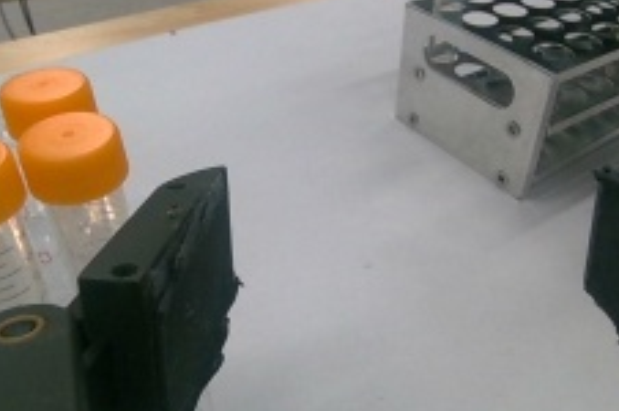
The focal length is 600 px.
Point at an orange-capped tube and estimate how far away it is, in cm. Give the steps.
Location: (50, 91)
Edges: (4, 111), (89, 82)
Size in pixels = √((89 - 4)² + (111 - 82)²) = 90 px
Actual size ≈ 2.0 cm
Distance from the camera = focal length · actual size / size in pixels = 600 · 2.0 / 90 = 13.3 cm
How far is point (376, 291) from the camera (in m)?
0.258
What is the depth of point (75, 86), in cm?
14.2
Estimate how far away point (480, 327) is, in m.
0.245
